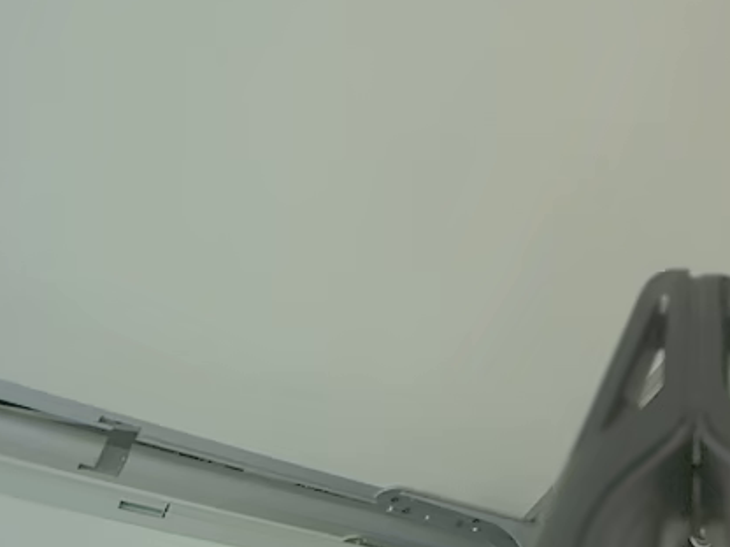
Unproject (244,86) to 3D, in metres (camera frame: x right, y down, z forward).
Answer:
(-0.080, -0.132, 0.658)

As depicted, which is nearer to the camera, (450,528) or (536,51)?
(536,51)

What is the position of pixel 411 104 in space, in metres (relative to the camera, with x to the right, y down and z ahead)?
(0.033, -0.124, 0.651)

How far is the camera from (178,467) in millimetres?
854

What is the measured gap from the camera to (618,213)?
2.256 ft

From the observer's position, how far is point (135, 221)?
74.2 cm

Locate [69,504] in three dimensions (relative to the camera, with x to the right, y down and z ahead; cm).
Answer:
(-21.5, 17.7, 77.5)

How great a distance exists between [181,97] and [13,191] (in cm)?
15.2

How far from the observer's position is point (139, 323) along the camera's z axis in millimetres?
810

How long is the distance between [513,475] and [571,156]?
15.39 inches

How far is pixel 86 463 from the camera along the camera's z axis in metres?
0.812

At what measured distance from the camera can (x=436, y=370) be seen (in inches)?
32.26

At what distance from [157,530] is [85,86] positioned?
0.352 metres

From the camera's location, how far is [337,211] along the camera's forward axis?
28.26 inches

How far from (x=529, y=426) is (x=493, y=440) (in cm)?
3.9

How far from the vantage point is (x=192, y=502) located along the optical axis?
2.716ft

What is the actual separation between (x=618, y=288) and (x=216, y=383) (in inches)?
14.39

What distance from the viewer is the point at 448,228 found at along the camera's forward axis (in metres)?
0.717

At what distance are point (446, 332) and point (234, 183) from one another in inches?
8.59
